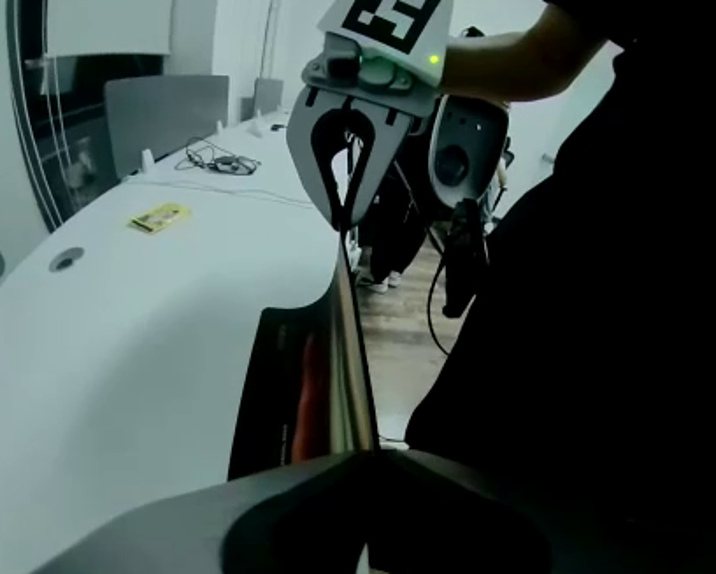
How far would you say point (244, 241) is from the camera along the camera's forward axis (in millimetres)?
433

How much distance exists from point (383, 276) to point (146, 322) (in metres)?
1.370

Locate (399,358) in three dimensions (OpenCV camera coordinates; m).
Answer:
(0.203, 0.354, 1.260)

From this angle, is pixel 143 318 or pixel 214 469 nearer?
pixel 214 469

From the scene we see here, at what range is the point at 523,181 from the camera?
2858 mm

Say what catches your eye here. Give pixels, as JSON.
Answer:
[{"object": "sheet", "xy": [350, 376]}]

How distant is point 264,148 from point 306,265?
2.455 ft

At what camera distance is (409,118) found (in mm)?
186

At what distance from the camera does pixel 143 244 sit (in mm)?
376

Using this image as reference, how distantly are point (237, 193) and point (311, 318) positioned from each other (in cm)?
41.4

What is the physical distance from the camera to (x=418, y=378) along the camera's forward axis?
3.899 ft

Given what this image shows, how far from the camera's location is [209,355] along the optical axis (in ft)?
0.848

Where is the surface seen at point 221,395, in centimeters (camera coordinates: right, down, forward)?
(-13.3, 10.2, 22.8)

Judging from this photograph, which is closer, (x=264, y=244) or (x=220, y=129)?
(x=264, y=244)

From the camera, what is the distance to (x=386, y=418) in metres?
1.008

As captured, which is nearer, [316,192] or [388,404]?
[316,192]

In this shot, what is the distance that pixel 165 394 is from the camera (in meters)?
0.214

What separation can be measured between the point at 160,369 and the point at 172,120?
857 millimetres
